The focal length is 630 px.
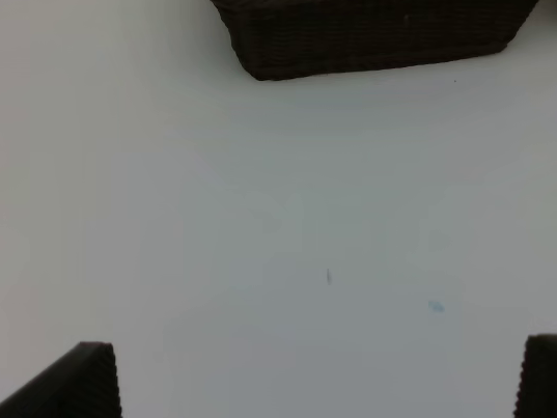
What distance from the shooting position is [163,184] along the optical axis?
0.478 m

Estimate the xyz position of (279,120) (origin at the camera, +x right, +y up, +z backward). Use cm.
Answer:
(0.1, 7.2, -51.6)

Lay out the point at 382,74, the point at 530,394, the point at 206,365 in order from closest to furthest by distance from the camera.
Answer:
the point at 530,394 < the point at 206,365 < the point at 382,74

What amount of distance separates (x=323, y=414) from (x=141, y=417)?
10.7cm

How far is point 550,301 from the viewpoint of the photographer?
1.375ft

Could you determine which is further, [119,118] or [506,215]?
[119,118]

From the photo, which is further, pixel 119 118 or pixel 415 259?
pixel 119 118

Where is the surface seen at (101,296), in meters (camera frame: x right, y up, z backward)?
(-0.117, -0.058, -0.423)

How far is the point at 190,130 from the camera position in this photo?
1.673 feet

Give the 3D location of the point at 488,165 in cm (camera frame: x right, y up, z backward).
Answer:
(16.4, 3.4, -48.8)

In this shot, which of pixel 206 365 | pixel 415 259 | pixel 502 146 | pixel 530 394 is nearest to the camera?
pixel 530 394

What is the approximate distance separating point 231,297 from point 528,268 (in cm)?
20.6

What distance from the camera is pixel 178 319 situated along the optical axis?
413 mm

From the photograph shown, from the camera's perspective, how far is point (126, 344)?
0.403m

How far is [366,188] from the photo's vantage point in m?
0.475

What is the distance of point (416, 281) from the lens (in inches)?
16.86

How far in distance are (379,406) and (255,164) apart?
20.5cm

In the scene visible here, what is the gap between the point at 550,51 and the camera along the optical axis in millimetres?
565

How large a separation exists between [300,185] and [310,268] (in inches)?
2.88

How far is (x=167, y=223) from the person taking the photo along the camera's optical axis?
1.499ft

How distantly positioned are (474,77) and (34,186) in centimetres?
37.2

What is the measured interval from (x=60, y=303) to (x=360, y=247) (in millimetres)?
205

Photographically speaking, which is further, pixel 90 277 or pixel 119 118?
pixel 119 118
